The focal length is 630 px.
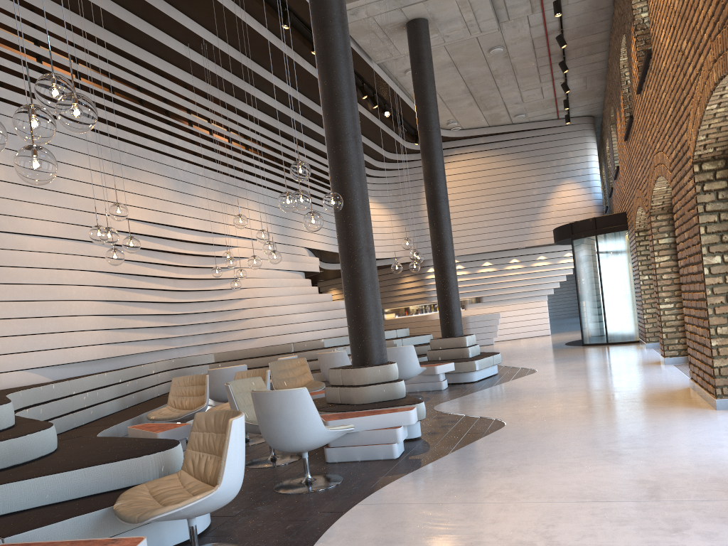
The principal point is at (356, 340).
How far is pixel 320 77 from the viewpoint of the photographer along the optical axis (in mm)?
6349

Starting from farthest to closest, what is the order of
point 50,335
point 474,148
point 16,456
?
point 474,148 → point 50,335 → point 16,456

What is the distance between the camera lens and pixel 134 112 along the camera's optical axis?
28.4 feet

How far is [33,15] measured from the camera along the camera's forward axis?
7.27m

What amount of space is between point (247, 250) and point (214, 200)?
1182 mm

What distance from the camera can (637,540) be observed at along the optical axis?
115 inches

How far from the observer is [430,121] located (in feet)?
34.1

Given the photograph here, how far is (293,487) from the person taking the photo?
4.62 metres

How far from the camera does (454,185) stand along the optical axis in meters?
18.2

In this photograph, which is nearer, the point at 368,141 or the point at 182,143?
the point at 182,143

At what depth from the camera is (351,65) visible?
637cm

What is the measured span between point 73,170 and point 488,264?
1354 centimetres

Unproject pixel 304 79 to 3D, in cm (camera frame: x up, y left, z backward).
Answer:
(489, 98, -1175)

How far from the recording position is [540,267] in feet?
62.9

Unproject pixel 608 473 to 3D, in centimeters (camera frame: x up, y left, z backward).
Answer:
(-86, -164, -407)

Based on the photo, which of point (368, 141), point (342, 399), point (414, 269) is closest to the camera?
point (342, 399)

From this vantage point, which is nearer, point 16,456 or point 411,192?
point 16,456

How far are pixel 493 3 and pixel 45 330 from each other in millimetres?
8653

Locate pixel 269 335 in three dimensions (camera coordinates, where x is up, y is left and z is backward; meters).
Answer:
(0.10, 1.59, -11.37)

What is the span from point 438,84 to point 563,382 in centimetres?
824

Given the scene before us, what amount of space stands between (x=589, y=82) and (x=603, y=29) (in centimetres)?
306

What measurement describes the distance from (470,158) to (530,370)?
9.36m

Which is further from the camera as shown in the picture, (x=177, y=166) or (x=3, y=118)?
(x=177, y=166)
